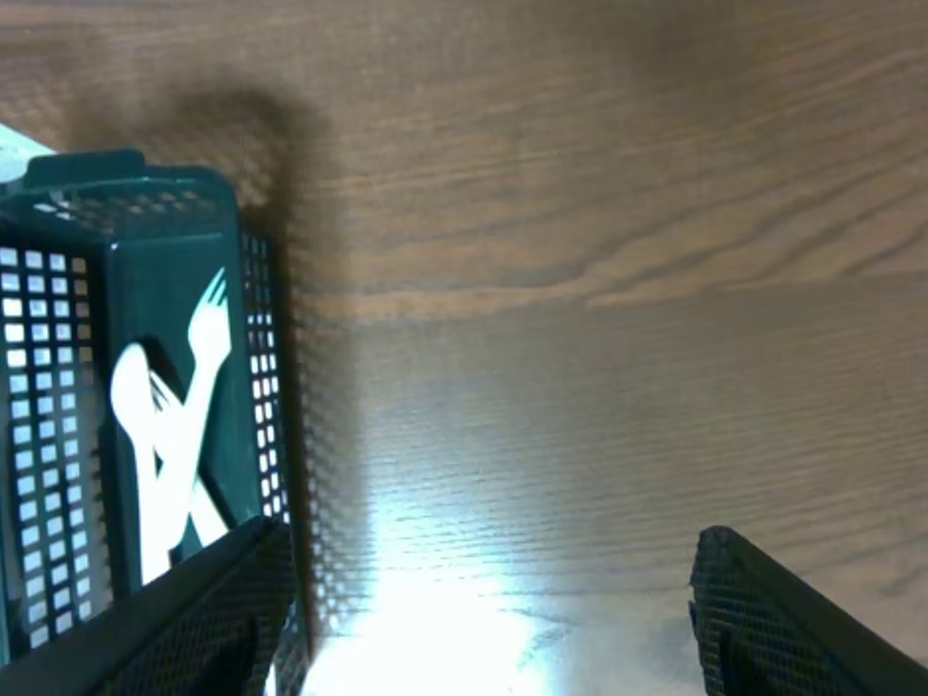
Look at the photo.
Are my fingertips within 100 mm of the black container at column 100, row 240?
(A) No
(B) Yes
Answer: (A) No
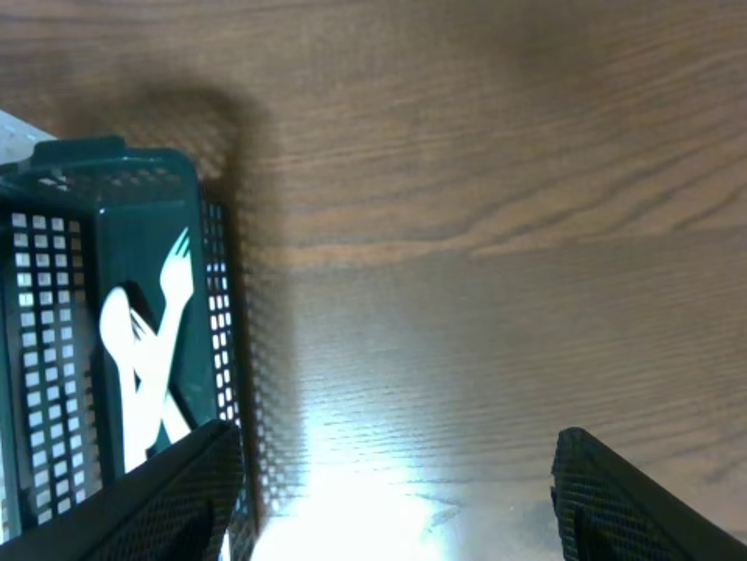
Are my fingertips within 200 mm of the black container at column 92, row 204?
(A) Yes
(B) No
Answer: (B) No
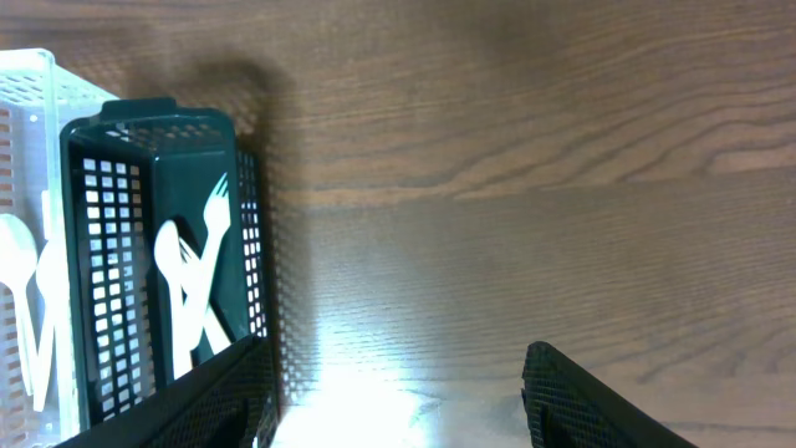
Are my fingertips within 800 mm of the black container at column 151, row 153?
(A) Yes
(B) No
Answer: (A) Yes
